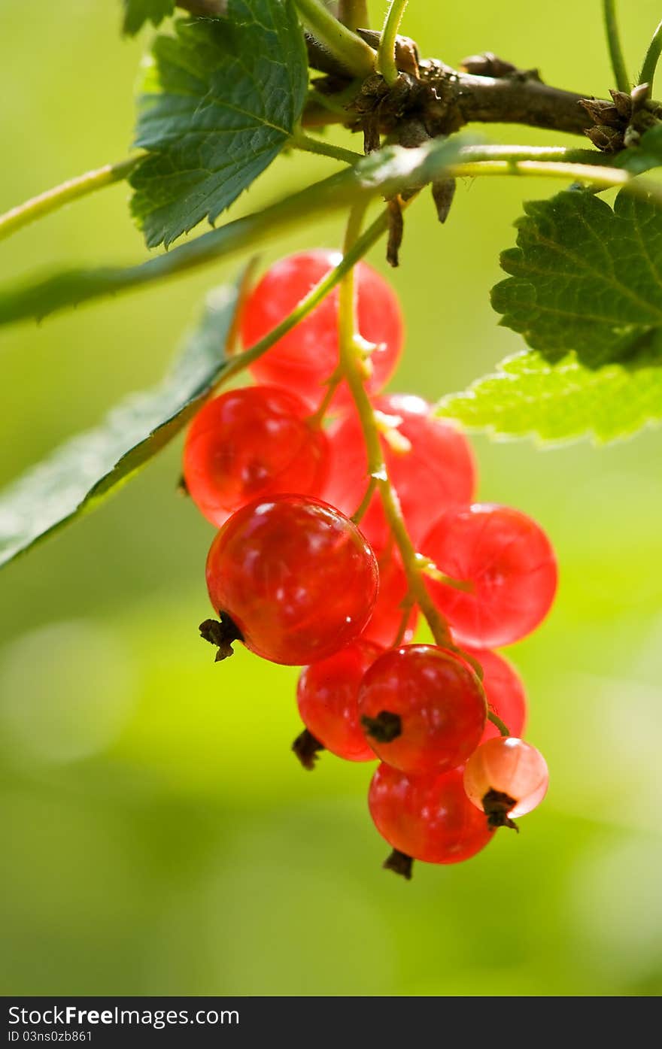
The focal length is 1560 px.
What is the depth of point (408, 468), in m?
0.102
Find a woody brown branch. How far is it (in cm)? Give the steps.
Position in the image: (452, 97)
Opposite edges: (318, 88), (590, 97)
Span in the image = sqrt((590 - 318)^2 + (97 - 88)^2) = 272 px
Real span: about 1.7 cm
Distance from the camera = focal length * real span / span in the image = 1560 * 1.7 / 272 = 9.8 cm
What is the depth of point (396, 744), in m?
0.086
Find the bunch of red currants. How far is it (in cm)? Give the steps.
Position in the image: (360, 574)
Opposite edges: (263, 276), (478, 851)
Span in the image = sqrt((478 - 263)^2 + (851 - 276)^2) = 614 px
Real span: about 3.7 cm
Distance from the camera = focal length * real span / span in the image = 1560 * 3.7 / 614 = 9.4 cm
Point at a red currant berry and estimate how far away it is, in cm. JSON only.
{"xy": [292, 579], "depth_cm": 8.6}
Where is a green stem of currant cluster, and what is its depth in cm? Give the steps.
Position in the image: (380, 462)
Opposite edges: (350, 211), (502, 732)
Span in the image = sqrt((502 - 350)^2 + (732 - 211)^2) = 543 px
Real span: about 3.3 cm
Distance from the camera = focal length * real span / span in the image = 1560 * 3.3 / 543 = 9.5 cm
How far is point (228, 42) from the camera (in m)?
0.095
